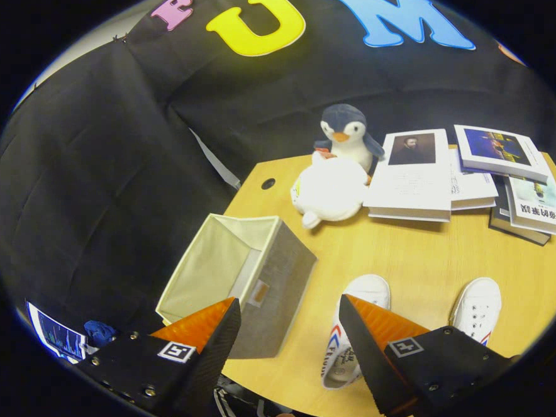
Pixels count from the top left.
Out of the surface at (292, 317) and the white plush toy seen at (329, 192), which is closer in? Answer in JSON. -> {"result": "surface at (292, 317)"}
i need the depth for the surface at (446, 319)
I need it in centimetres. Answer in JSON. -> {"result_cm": 18.7}
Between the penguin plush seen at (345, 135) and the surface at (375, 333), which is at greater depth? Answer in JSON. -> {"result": "penguin plush seen at (345, 135)"}
